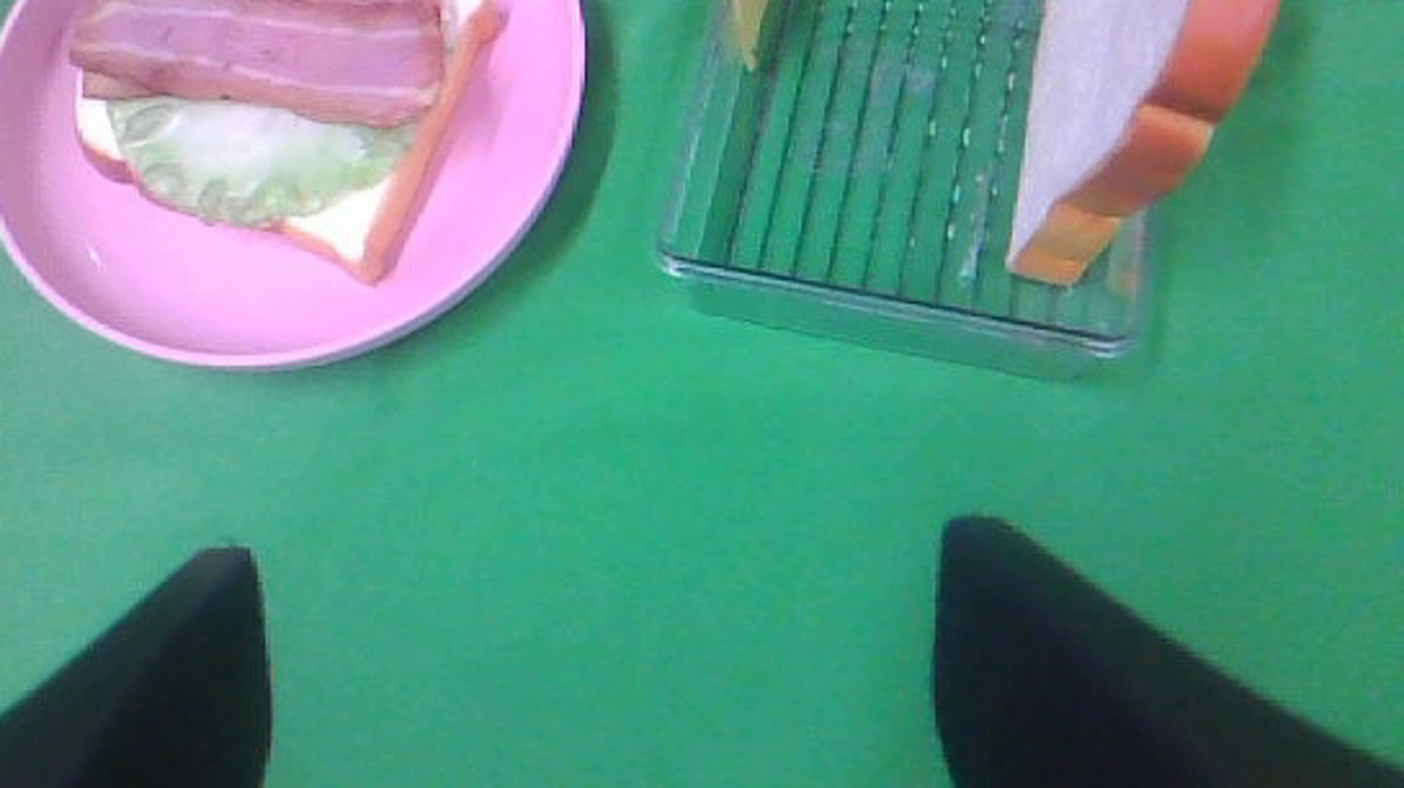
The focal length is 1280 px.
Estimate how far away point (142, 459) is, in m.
0.41
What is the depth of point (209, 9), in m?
0.44
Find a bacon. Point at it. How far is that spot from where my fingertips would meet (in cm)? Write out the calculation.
Where the fingertips would meet: pixel (583, 622), depth ≈ 12.0 cm
Bacon: pixel (331, 52), depth ≈ 42.7 cm
Ahead = object depth - fingertip depth = 42.7 - 12.0 = 30.7 cm
Right of the fingertips ≈ -8.3 cm
Down from the fingertips ≈ -10.9 cm
Total distance = √(ahead² + right² + down²) = √(30.7² + (-8.3)² + (-10.9)²) = 33.6 cm
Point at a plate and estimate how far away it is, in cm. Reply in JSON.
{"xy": [171, 284], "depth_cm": 42.8}
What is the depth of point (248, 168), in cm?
42.1
